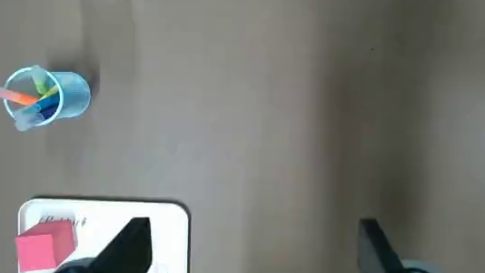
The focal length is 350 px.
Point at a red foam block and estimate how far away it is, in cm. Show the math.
Position in the image: (47, 243)
Endpoints: (42, 222), (48, 268)
Size in the image = √((48 − 42)² + (268 − 222)²) = 46 px
Real size ≈ 8.2 cm
Depth = focal length × real size ÷ size in the image = 350 × 8.2 ÷ 46 = 62.4 cm
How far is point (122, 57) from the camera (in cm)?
62.5
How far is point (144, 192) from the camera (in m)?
0.647
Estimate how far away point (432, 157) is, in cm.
66.3
